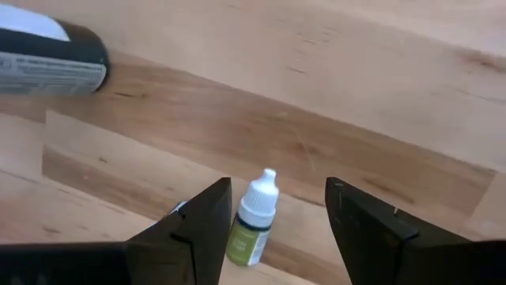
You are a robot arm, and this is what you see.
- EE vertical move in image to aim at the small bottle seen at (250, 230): Down
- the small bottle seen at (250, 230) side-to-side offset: 14 mm to the left
